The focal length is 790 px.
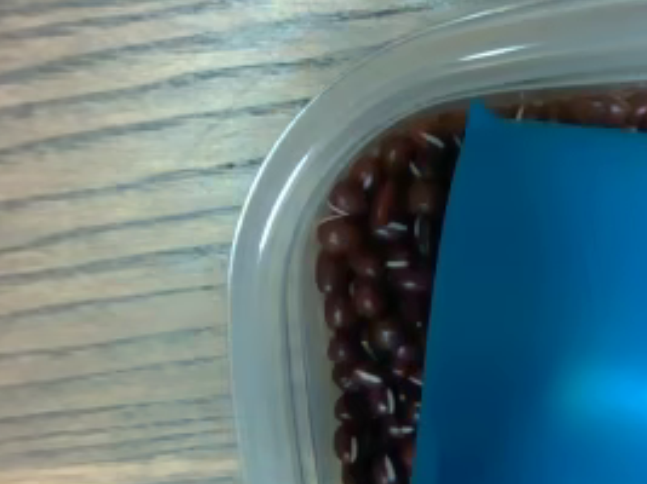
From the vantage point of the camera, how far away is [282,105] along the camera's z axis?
0.598 feet

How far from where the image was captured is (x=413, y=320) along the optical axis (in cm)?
15.6

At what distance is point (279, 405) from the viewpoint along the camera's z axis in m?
0.19

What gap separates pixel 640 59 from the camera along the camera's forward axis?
0.553 ft

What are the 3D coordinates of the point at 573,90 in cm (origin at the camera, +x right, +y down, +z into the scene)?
(5.5, -3.3, 17.0)

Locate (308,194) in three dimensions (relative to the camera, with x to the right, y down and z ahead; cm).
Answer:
(-0.3, -1.1, 18.2)

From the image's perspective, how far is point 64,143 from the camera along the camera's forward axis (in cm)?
18.8

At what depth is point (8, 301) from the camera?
7.71 inches

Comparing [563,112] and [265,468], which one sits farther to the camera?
[265,468]

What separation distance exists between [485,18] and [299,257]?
0.225 ft

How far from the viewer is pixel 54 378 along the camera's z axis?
0.652ft

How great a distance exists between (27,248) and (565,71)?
0.13 meters

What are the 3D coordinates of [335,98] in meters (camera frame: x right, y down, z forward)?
(0.003, -0.032, 0.180)

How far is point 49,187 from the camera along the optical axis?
19.0cm

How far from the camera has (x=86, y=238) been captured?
0.628 ft

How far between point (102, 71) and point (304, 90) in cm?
4.5

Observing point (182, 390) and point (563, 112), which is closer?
point (563, 112)

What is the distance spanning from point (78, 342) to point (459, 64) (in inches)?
4.39

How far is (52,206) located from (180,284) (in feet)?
0.11

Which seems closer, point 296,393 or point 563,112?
point 563,112
